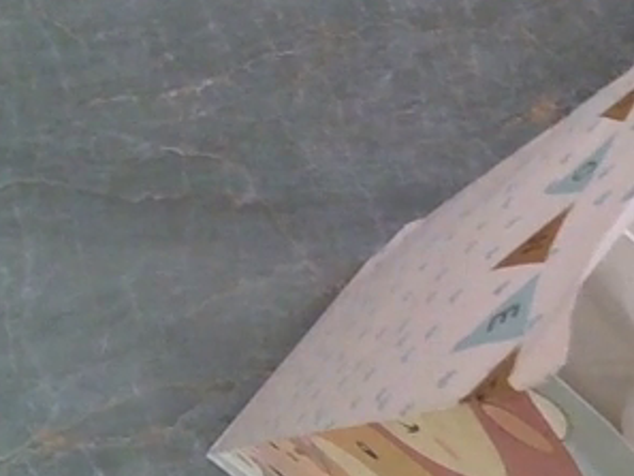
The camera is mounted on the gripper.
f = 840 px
which one is more distant the point at column 52, row 248 or the point at column 536, row 1 the point at column 536, row 1
which one is more distant the point at column 30, row 220 or the point at column 498, row 150 the point at column 498, row 150
Range to the point at column 154, row 103? 0.366 m
What's the z-distance of the point at column 267, row 291 from the camera? 0.356 m
What distance is the point at column 242, row 406 from the camera at? 0.341 m
